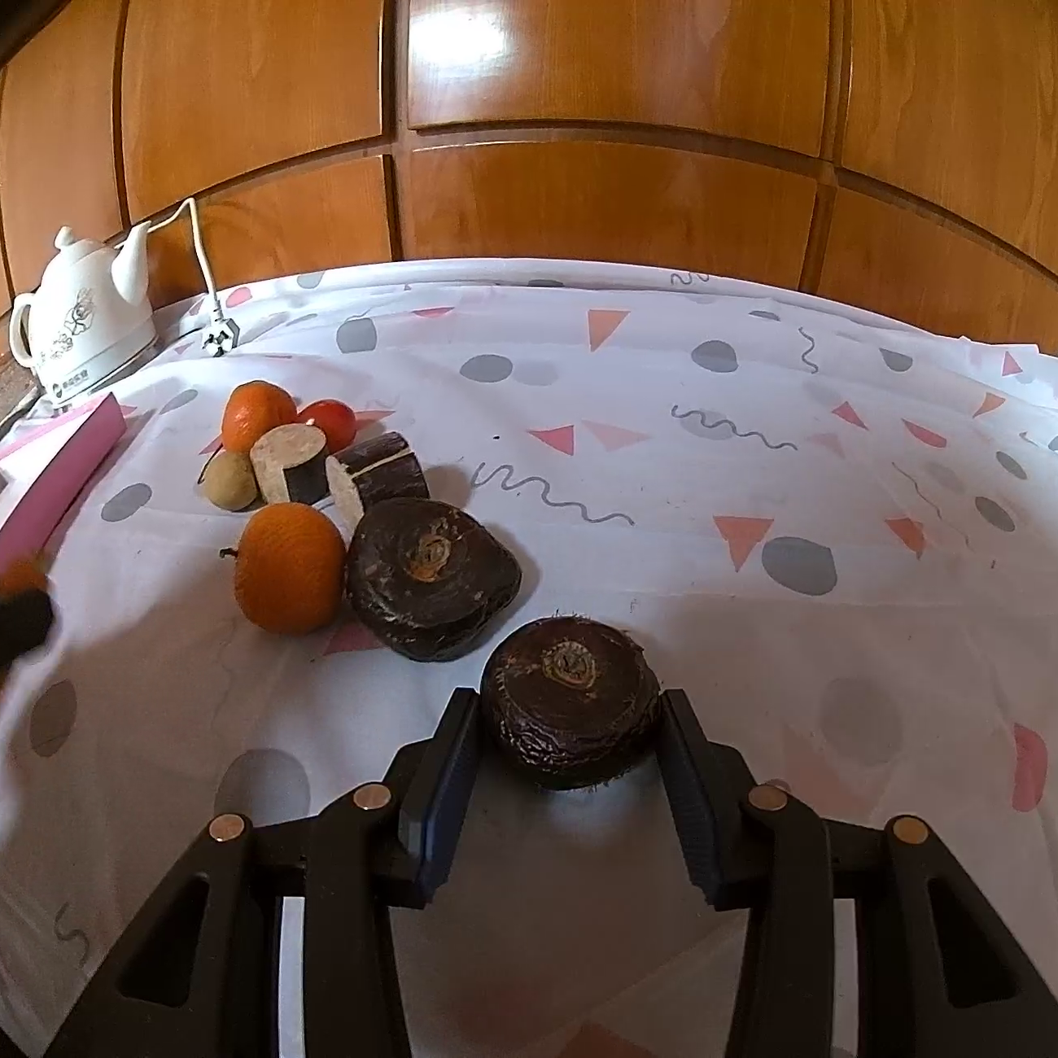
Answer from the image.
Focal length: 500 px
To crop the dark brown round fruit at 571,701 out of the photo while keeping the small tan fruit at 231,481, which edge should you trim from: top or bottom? Bottom.
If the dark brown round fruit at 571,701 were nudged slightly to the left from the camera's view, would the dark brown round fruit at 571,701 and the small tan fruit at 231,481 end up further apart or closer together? Closer together.
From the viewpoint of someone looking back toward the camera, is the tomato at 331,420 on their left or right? Right.
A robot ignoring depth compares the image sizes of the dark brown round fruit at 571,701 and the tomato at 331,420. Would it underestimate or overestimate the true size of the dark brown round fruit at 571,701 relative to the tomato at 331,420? Overestimate.
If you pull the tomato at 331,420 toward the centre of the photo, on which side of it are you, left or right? Right.
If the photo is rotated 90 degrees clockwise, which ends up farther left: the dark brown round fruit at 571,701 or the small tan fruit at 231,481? The dark brown round fruit.
